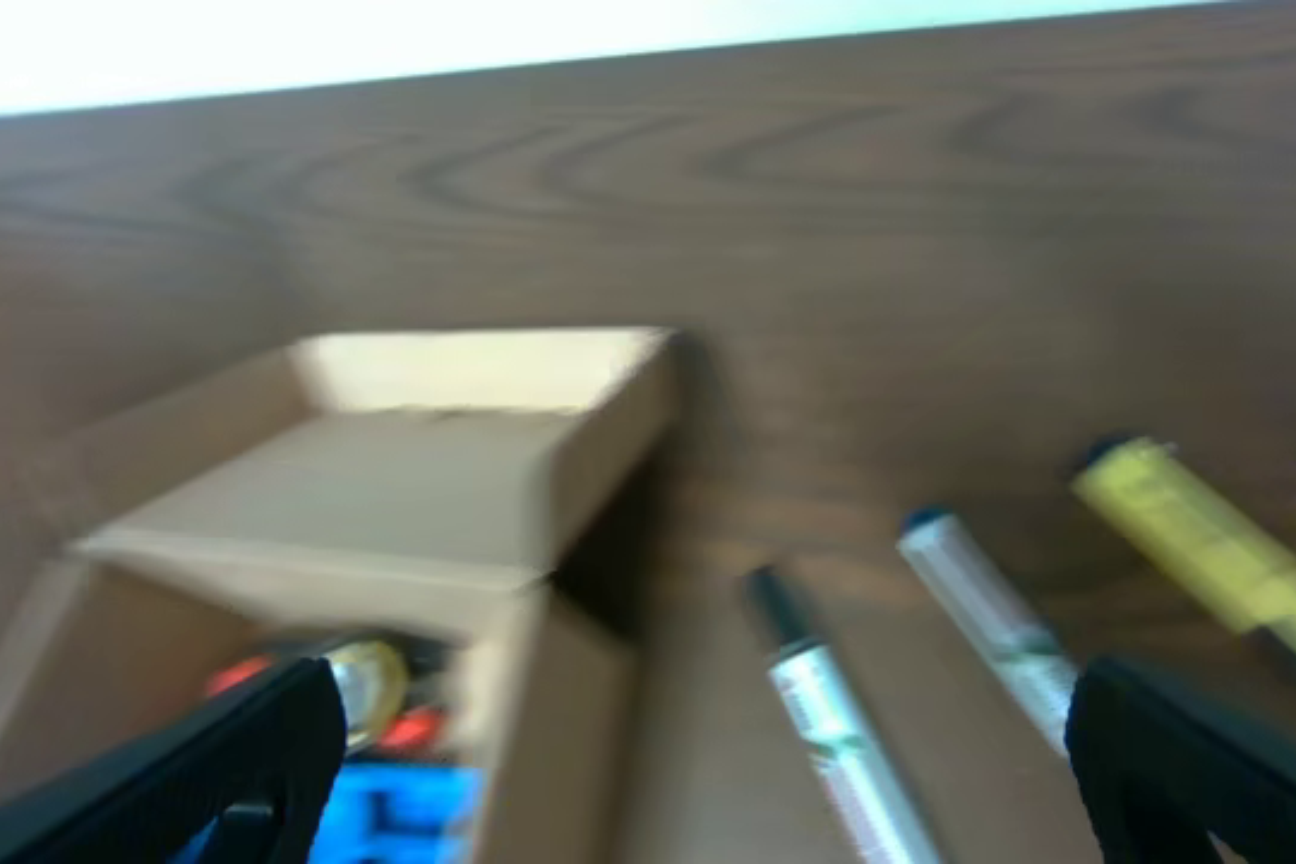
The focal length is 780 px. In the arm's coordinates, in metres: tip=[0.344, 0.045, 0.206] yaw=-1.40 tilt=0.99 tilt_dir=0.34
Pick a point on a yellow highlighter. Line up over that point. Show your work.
Yellow highlighter: pixel (1201, 541)
Spot straight below the gripper: (848, 830)
Offset right in the image ≈ 0.139 m
Offset up in the image ≈ 0.096 m
Image right, in the arm's axes = (cos(yaw), sin(yaw)) = (cos(-1.40), sin(-1.40)) = (0.170, -0.985)
Image up, in the arm's axes = (-sin(yaw), cos(yaw)) = (0.985, 0.170)
Move = offset right × image right + offset up × image up = 0.139 × (0.170, -0.985) + 0.096 × (0.985, 0.170) = (0.118, -0.121) m
Target = tip + move = (0.344, 0.045) + (0.118, -0.121) = (0.462, -0.076) m
Length of the move = √(0.118² + (-0.121)²) = 0.169 m
Lined up already (within 0.02 m)? 0.169 ≥ 0.02, so no
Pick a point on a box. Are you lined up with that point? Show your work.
Box: pixel (363, 483)
Spot straight below the gripper: (848, 830)
Offset right in the image ≈ -0.170 m
Offset up in the image ≈ 0.118 m
Image right, in the arm's axes = (cos(yaw), sin(yaw)) = (cos(-1.40), sin(-1.40)) = (0.170, -0.985)
Image up, in the arm's axes = (-sin(yaw), cos(yaw)) = (0.985, 0.170)
Move = offset right × image right + offset up × image up = -0.170 × (0.170, -0.985) + 0.118 × (0.985, 0.170) = (0.087, 0.188) m
Target = tip + move = (0.344, 0.045) + (0.087, 0.188) = (0.431, 0.233) m
Length of the move = √(0.087² + 0.188²) = 0.207 m
Lined up (within 0.02 m)? 0.207 ≥ 0.02, so no
